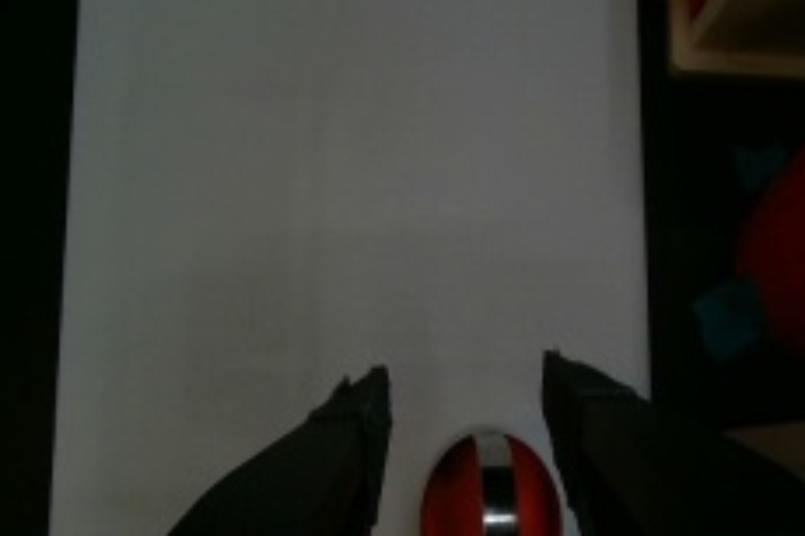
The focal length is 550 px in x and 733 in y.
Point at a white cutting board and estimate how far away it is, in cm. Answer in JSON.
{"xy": [327, 127], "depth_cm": 25.8}
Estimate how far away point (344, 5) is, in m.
0.262
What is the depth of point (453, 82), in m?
0.260
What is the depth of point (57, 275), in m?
0.251
